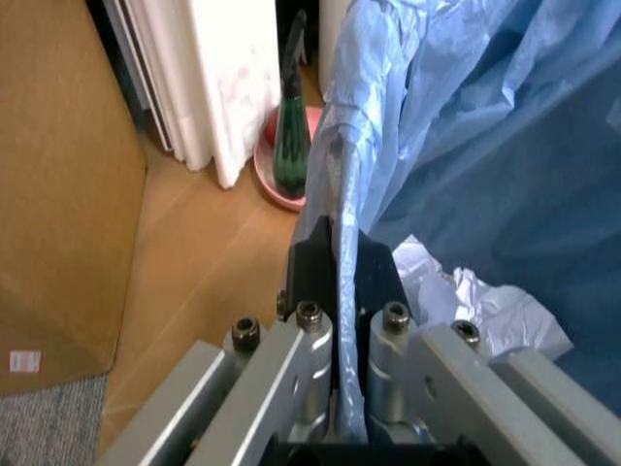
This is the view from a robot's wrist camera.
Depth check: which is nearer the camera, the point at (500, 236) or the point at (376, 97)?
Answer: The point at (376, 97).
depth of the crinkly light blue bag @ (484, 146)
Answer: 20.2 centimetres.
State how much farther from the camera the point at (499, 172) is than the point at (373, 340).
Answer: 12.9 centimetres.
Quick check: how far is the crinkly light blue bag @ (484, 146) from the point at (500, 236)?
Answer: 6.9 centimetres.
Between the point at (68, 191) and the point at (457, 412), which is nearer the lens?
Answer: The point at (457, 412).
